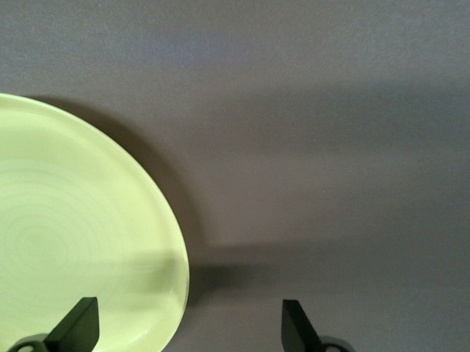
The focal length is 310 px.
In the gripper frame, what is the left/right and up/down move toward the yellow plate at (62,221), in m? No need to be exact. left: 0.08 m and up: 0.04 m
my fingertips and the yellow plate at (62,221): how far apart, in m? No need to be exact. 0.09 m
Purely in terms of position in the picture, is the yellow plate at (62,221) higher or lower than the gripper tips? higher
